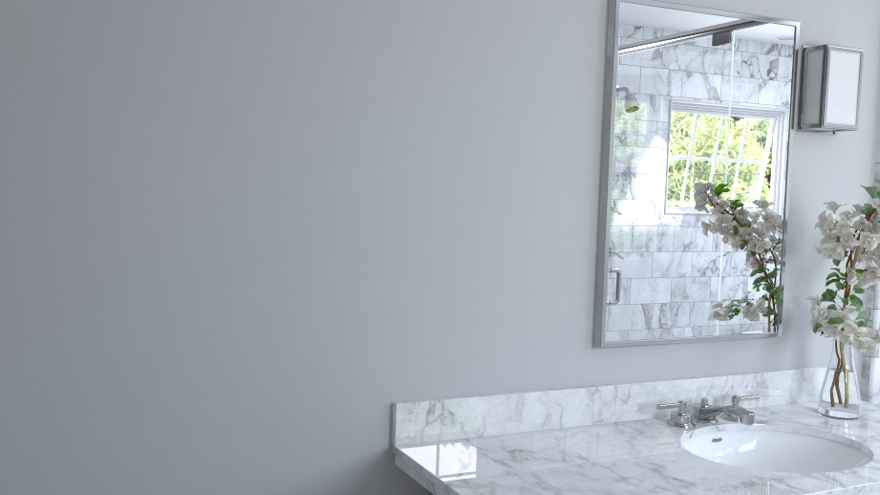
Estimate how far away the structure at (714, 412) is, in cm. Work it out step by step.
Opposite edges: (661, 403), (750, 400)
Actual size ≈ 26.0 cm
Size in pixels = sqrt((750 - 661)^2 + (403 - 400)^2) = 89 px
Focal length ≈ 850 px
Distance = focal length * actual size / size in pixels = 850 * 26.0 / 89 = 248.3 cm
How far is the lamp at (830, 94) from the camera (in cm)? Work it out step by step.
Opposite edges: (832, 45), (832, 132)
Actual size ≈ 27.2 cm
Size in pixels = 132 - 45 = 87 px
Distance = focal length * actual size / size in pixels = 850 * 27.2 / 87 = 265.7 cm
